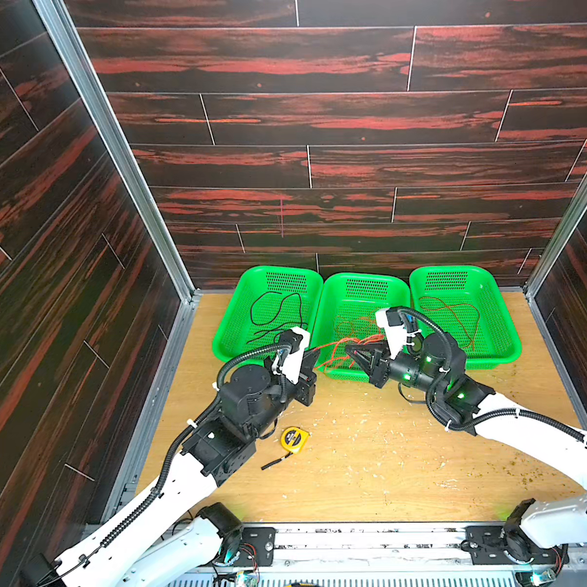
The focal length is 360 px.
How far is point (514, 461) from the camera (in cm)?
86.8
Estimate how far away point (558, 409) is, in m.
0.965
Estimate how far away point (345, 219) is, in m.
1.013
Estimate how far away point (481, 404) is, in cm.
57.9
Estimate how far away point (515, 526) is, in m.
0.650
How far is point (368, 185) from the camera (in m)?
0.941
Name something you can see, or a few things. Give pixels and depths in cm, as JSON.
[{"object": "dark red cable", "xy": [472, 345], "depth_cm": 106.6}, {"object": "black cable", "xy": [301, 322], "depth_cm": 113.4}, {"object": "yellow tape measure", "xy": [294, 439], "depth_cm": 88.5}]
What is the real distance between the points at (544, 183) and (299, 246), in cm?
69.7
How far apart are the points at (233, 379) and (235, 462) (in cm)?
11.8
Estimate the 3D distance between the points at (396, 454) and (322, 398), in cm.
24.4
